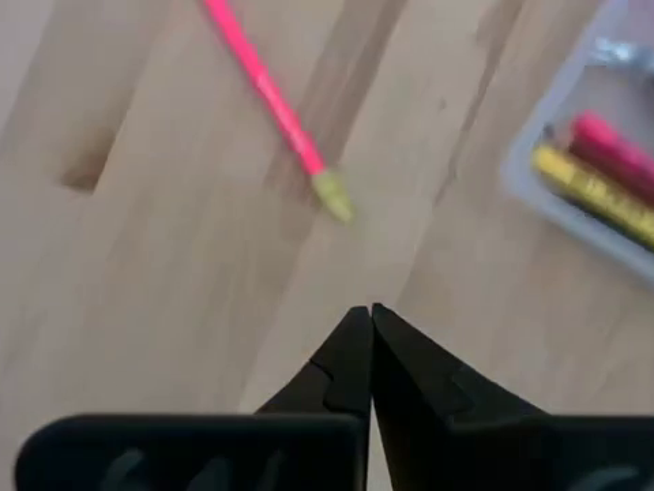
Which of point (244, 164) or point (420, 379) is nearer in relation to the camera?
point (420, 379)

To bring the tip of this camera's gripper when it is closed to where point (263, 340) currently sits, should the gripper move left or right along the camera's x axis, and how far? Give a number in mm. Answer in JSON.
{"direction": "left", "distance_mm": 38}

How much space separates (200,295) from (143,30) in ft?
0.390

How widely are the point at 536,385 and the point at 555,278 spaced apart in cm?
4.7

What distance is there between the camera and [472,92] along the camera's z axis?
0.192 meters

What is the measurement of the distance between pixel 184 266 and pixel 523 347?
0.153 metres

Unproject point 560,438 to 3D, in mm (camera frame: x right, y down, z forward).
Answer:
(18, 15, 34)

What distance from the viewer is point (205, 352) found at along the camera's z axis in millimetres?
193

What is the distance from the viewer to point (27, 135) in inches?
7.57

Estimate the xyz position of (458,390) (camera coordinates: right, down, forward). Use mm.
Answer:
(19, 21, 64)

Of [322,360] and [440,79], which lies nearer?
[322,360]

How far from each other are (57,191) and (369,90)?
5.68 inches

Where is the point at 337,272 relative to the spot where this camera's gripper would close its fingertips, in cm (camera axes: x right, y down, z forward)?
(-0.6, -0.7, 8.4)

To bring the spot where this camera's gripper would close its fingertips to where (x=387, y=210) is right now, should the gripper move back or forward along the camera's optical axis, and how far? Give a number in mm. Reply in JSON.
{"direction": "forward", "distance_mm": 83}

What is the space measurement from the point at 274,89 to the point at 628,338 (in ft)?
0.623

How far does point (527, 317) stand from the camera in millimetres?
192

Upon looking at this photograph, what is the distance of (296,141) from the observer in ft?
0.626

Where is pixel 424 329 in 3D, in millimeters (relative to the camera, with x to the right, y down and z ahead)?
(43, 37, 193)

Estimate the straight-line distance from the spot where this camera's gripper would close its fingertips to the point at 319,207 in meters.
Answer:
0.091

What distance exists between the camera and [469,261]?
0.631 feet

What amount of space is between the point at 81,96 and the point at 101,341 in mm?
108

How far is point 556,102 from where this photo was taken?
191mm

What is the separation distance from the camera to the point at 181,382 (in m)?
0.193

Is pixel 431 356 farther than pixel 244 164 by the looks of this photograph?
No

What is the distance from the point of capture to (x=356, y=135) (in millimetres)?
192
